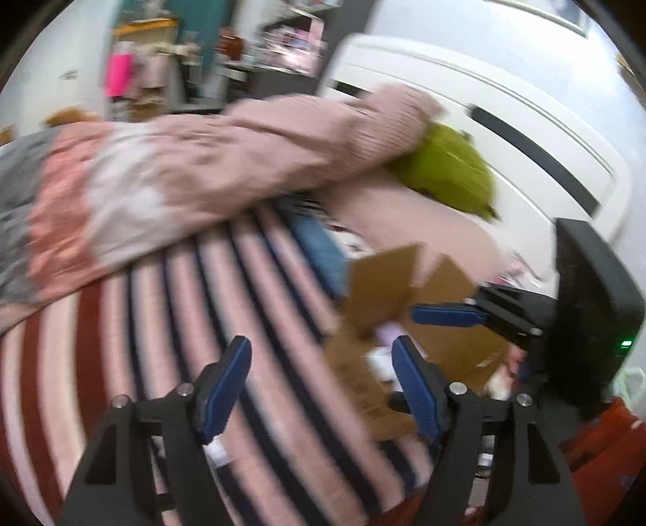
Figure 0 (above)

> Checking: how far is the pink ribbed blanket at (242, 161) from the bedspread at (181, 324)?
29.9 cm
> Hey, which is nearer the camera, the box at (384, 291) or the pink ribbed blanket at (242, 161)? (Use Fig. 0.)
the box
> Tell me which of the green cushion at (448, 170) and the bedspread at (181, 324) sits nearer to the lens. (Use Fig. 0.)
the bedspread
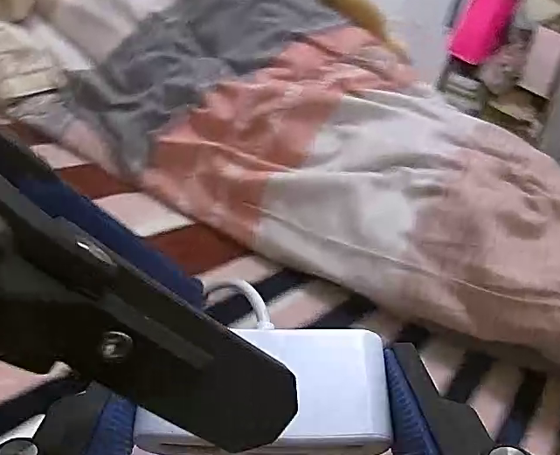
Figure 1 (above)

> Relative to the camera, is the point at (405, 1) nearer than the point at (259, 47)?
no
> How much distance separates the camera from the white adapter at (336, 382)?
11.4 cm
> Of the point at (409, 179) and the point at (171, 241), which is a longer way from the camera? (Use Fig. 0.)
the point at (409, 179)
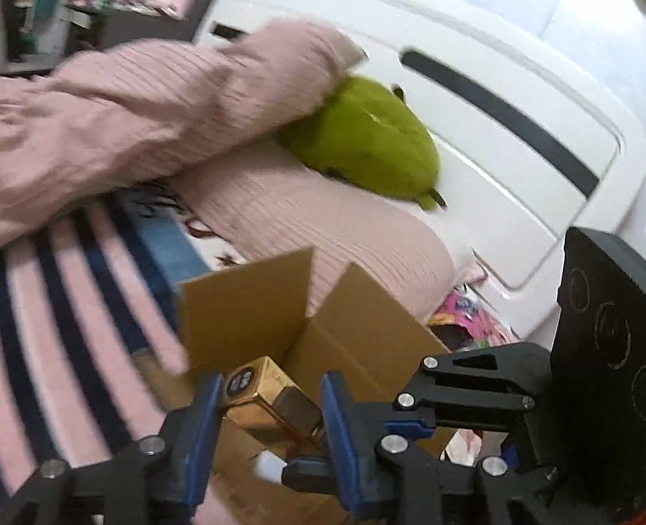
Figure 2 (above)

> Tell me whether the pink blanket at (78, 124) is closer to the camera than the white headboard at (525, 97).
yes
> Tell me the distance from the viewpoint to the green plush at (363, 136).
60.4 cm
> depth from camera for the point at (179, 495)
5.8 cm
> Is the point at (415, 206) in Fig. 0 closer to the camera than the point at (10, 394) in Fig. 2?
no
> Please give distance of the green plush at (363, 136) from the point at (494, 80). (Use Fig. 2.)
35.0 cm
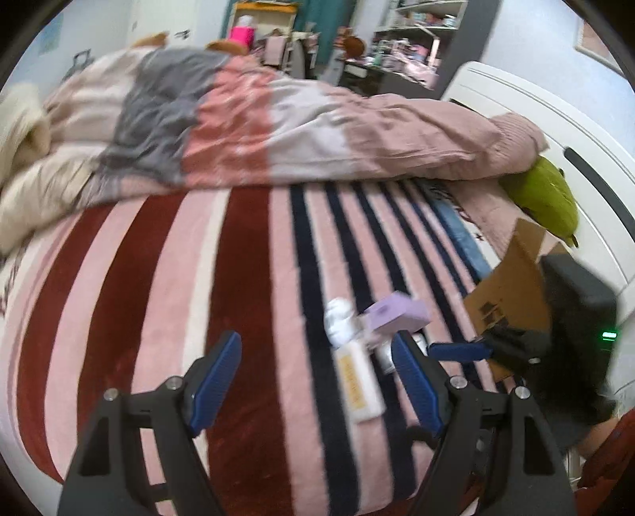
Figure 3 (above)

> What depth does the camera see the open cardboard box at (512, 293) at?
25.2 cm
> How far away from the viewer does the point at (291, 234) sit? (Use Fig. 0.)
51.5 cm
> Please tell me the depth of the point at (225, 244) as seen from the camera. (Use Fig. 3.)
31.0 cm
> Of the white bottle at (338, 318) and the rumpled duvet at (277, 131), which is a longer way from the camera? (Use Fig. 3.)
the rumpled duvet
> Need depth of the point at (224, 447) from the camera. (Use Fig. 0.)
22.4 cm
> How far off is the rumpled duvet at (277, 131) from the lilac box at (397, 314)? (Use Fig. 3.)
36.8 cm
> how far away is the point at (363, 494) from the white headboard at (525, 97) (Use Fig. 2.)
78.1 cm
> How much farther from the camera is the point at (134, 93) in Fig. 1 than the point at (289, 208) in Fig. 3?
26.1 cm
